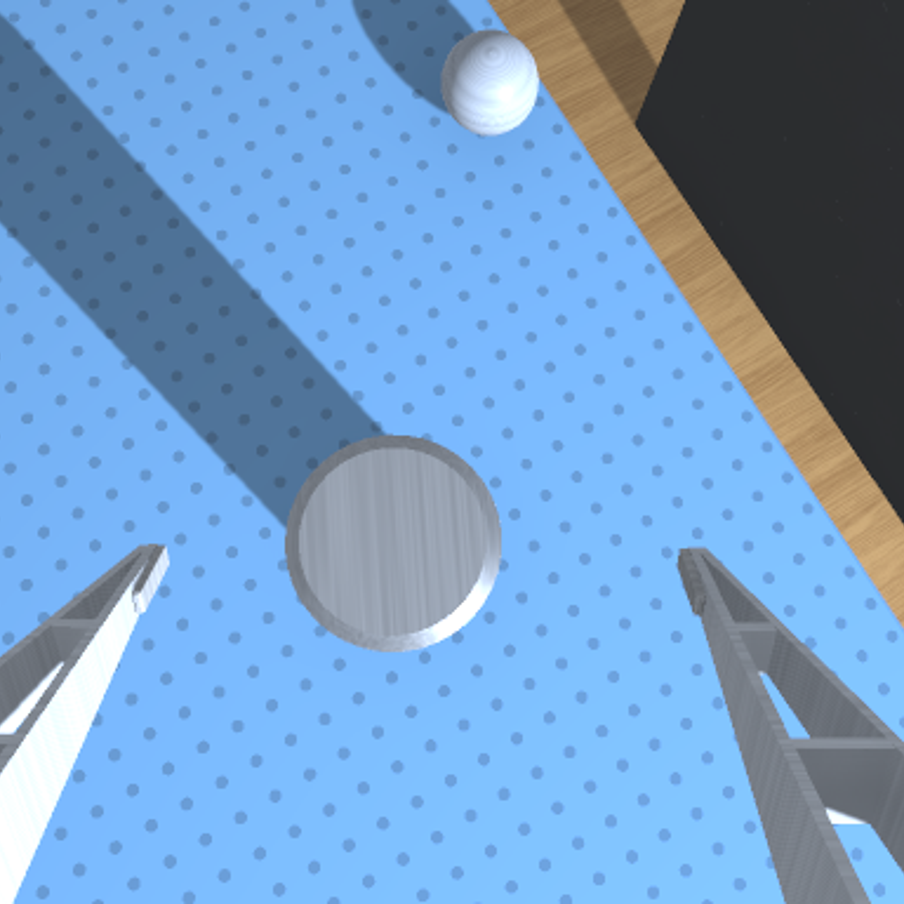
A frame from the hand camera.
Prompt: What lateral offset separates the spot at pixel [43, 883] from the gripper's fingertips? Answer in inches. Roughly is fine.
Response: left by 6

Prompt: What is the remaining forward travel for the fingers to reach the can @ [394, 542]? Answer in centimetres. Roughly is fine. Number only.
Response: 2

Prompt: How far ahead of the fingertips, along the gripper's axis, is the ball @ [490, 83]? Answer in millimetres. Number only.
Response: 212

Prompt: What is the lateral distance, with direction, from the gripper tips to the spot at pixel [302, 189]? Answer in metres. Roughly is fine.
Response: left by 0.06

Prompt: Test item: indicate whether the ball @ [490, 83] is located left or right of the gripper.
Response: right

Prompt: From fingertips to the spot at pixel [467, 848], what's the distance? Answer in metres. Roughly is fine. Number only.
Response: 0.19

